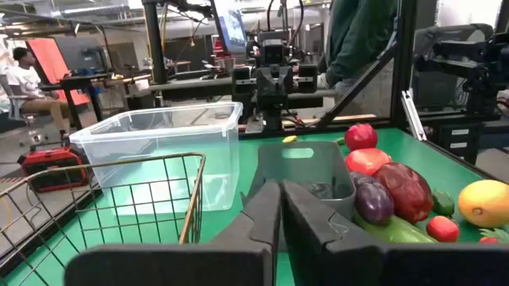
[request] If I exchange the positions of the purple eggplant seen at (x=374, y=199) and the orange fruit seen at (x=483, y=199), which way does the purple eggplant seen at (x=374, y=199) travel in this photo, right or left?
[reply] Right.
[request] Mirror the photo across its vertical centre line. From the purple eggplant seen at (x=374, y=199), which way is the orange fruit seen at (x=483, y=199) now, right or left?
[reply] Left.
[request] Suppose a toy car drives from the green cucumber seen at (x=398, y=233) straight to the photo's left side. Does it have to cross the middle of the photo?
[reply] Yes.
